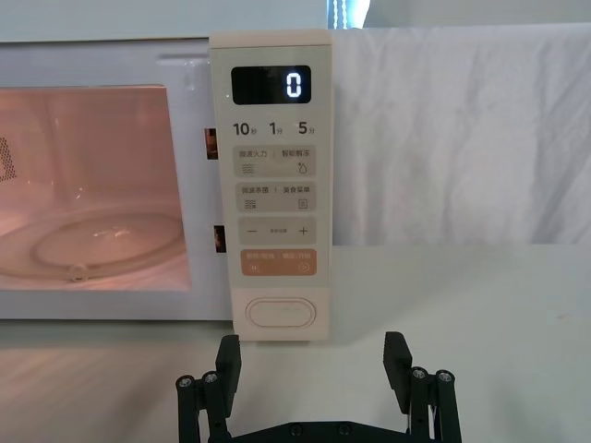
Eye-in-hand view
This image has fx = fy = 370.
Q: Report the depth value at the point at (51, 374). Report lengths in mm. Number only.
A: 290
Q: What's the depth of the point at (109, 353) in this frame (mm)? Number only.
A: 311
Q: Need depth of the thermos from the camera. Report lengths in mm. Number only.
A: not in the image
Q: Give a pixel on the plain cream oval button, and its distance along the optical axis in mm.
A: (281, 313), 296 millimeters
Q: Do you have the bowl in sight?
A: no
